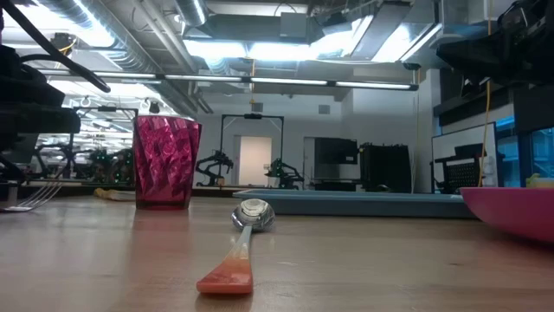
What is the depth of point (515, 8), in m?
0.387
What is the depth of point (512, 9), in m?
0.393
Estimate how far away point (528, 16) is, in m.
0.371
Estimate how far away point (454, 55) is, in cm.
39.0
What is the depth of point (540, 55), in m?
0.324
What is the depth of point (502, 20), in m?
0.414
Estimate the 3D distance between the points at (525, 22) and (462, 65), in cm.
8.7
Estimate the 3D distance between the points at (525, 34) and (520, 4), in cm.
6.7
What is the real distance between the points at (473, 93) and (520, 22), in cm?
10.3
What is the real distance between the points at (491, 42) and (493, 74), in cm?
5.3
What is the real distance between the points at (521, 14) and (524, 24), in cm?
1.5
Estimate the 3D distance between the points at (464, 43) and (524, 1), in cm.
9.1
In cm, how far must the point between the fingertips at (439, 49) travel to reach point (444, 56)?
1.2
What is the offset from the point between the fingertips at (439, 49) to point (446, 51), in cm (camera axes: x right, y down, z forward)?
0.4, 0.6, -1.0
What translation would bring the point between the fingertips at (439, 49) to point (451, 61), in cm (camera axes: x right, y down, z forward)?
1.7, 1.6, -0.1
